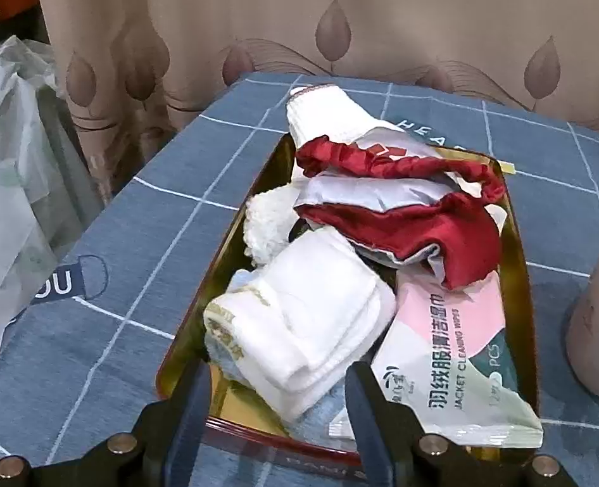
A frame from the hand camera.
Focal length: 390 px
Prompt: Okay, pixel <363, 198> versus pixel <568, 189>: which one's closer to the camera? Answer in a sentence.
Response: It's pixel <363, 198>.

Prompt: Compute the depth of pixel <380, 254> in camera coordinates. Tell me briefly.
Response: 7.3 inches or so.

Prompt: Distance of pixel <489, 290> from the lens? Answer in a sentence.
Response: It's about 7.1 inches away.

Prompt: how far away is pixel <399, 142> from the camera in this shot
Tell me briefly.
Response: 8.5 inches or so.

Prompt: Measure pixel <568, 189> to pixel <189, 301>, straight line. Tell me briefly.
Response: 14.5 inches or so.

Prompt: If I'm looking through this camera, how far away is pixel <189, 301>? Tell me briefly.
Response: Approximately 10.1 inches.

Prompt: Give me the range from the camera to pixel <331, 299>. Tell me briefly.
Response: Approximately 6.6 inches.

